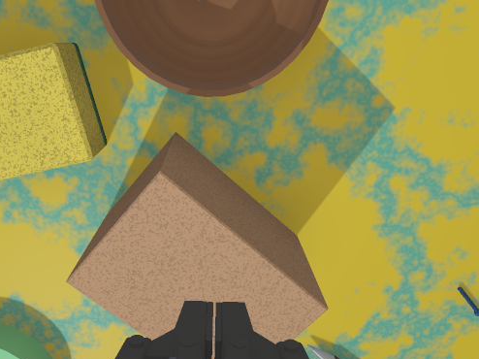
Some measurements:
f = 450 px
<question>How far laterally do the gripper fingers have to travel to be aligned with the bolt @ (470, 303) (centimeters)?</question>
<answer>right 17.5</answer>
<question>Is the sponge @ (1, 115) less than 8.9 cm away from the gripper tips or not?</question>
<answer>No.</answer>
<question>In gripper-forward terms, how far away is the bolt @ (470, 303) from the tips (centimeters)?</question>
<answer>13.3</answer>
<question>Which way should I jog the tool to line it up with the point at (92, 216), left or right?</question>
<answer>left</answer>
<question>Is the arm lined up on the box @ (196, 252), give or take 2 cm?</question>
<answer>Yes.</answer>
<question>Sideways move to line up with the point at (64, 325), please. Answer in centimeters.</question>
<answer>left 10.9</answer>
